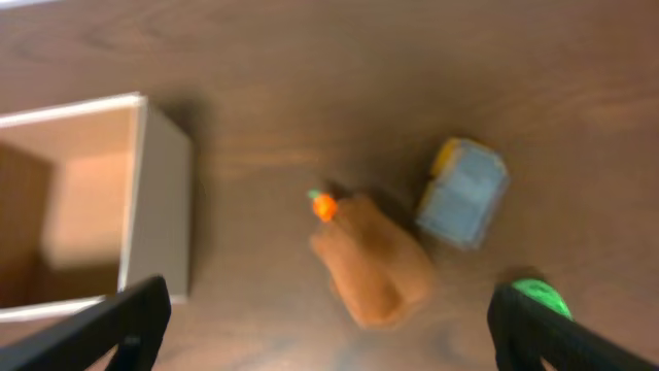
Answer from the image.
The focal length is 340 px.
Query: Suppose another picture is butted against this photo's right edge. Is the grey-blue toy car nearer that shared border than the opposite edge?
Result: yes
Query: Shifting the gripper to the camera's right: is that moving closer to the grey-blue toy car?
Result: yes
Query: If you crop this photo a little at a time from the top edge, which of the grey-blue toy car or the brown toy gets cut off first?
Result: the grey-blue toy car
